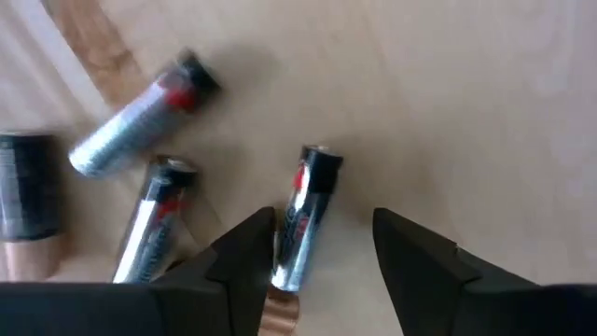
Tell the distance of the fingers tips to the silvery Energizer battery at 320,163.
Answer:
approximately 2.4 centimeters
